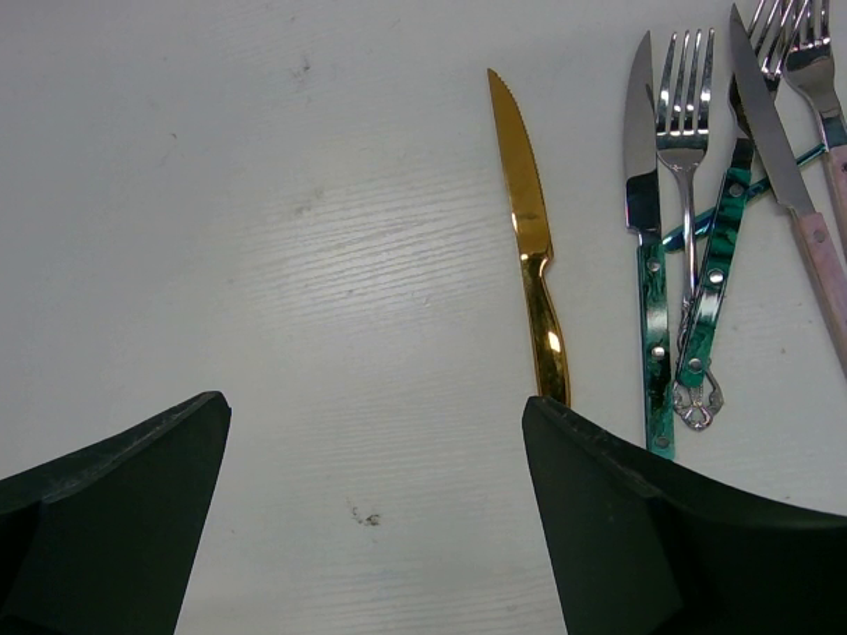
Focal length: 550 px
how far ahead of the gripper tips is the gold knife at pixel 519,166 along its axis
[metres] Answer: 0.189
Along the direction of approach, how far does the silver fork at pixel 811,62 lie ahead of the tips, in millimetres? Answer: 211
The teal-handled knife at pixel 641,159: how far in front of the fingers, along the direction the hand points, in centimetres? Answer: 18.3
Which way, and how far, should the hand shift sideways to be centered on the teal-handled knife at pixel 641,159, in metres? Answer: 0.138 to the right
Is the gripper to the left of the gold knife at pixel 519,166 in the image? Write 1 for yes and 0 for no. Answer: 1
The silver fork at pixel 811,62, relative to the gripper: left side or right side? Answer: right
